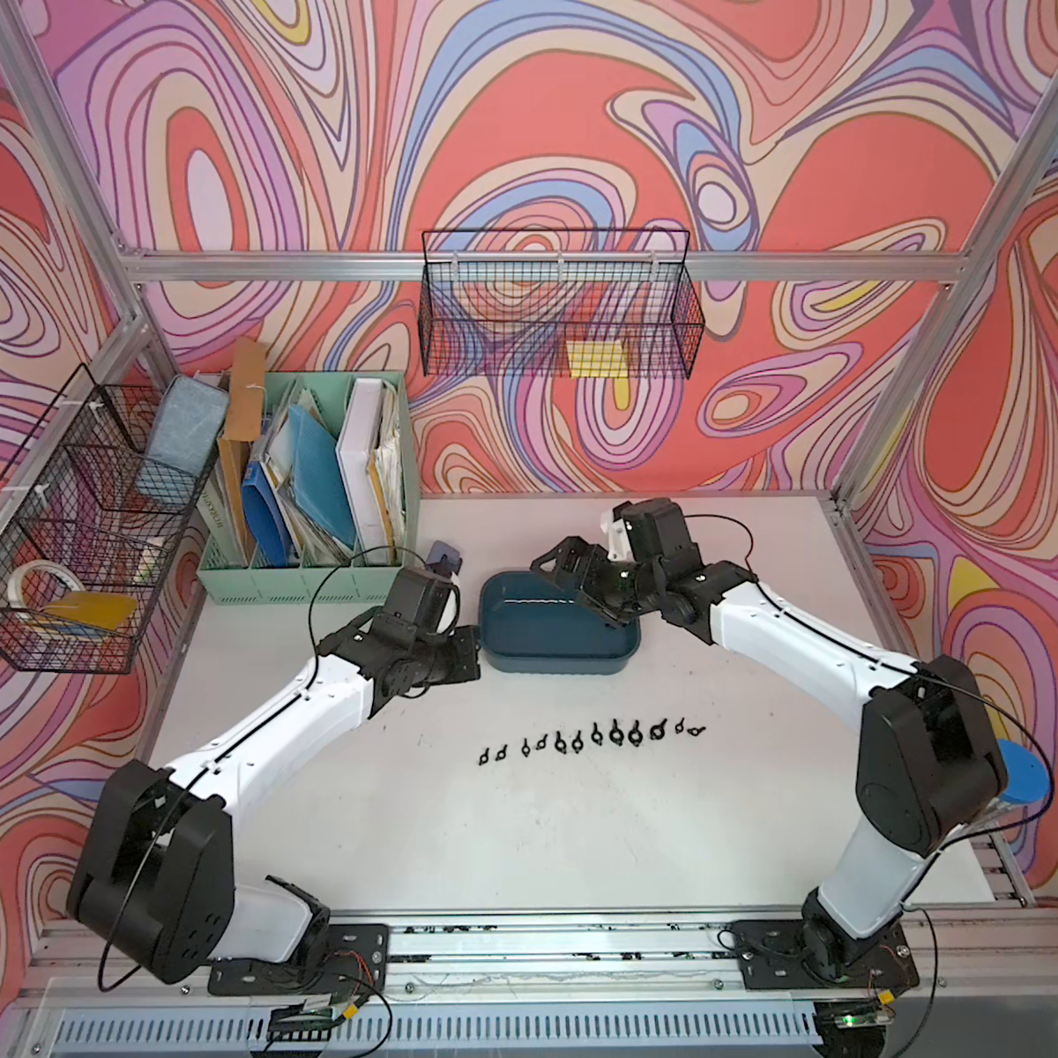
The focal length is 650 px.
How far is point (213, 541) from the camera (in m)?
1.056
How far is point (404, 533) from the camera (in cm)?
105.7
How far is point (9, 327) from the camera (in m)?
0.727
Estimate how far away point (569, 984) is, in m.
0.744
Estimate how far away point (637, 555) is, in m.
0.723
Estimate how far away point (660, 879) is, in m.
0.820
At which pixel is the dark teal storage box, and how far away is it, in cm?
(525, 627), 104.3 cm
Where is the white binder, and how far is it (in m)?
(370, 435), 0.943 m
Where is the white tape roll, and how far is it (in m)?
(39, 565), 0.715 m
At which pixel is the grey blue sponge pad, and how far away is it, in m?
(191, 411), 0.820 m
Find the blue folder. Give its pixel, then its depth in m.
(321, 495), 0.976 m
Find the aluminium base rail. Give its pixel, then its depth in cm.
(479, 987), 73.8 cm
